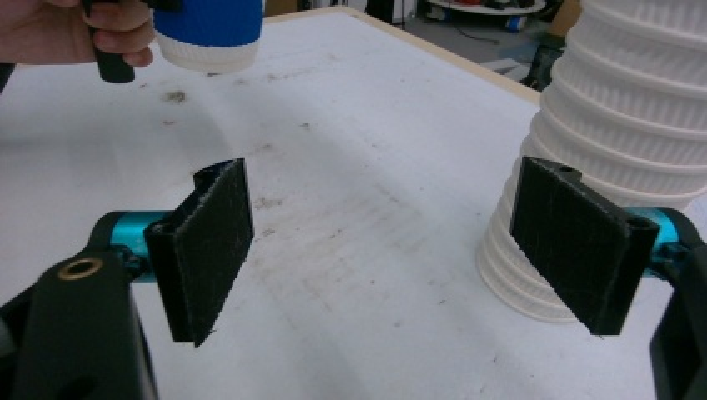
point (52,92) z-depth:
40 cm
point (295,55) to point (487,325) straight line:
42 cm
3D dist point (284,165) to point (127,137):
16 cm
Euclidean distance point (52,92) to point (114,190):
21 cm
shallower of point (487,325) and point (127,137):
point (487,325)
